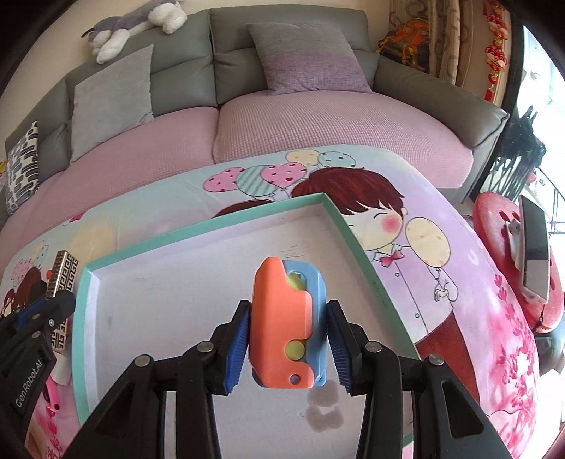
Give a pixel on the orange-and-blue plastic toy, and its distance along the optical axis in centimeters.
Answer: x=286, y=318, 10.2 cm
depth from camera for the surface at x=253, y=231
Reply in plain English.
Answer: Somewhere near 22.3 cm.
